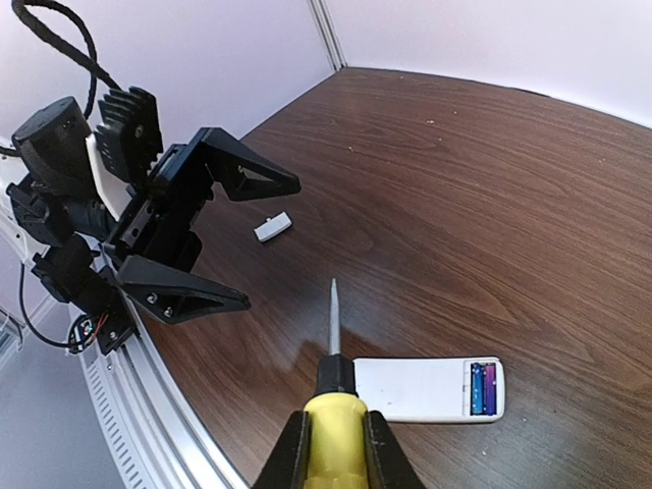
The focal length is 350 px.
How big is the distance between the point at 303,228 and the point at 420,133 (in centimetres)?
24.1

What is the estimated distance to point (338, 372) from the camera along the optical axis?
0.329 ft

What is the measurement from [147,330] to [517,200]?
1.647ft

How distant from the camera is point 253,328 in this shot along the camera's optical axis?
1.205 feet

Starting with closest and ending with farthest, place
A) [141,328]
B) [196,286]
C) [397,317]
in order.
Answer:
[196,286] < [397,317] < [141,328]

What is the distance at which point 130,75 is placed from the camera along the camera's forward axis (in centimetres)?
52.0

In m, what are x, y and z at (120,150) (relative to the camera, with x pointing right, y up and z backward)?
(-0.115, 0.050, -0.160)

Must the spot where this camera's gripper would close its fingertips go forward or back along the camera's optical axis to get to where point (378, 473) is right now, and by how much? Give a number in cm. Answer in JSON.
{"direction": "back", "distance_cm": 3.2}

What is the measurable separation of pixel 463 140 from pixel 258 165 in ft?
1.171

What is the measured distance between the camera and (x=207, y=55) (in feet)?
2.008

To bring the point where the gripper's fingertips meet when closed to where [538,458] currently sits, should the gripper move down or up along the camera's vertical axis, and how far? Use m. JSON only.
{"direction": "down", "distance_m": 0.113}

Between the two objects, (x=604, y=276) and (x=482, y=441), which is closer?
(x=482, y=441)

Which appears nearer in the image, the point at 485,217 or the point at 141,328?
the point at 485,217

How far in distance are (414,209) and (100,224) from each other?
33.6 cm

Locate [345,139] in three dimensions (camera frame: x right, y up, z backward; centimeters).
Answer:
(2.5, 17.3, -56.5)

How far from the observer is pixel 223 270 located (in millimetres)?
444

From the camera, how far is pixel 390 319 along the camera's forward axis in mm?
326

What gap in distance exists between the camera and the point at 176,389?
0.339 metres

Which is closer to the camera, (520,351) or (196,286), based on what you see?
(196,286)

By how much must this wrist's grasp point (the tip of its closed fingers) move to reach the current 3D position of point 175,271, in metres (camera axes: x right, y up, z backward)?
(-0.092, 0.038, -0.094)

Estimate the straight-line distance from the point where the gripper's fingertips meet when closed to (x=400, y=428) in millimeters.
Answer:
198

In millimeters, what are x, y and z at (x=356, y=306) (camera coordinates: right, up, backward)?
(25, -65, -348)

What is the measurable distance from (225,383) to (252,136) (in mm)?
516

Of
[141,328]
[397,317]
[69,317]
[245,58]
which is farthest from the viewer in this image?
[245,58]

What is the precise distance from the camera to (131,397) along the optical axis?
343 mm

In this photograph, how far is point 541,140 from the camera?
42.5 cm
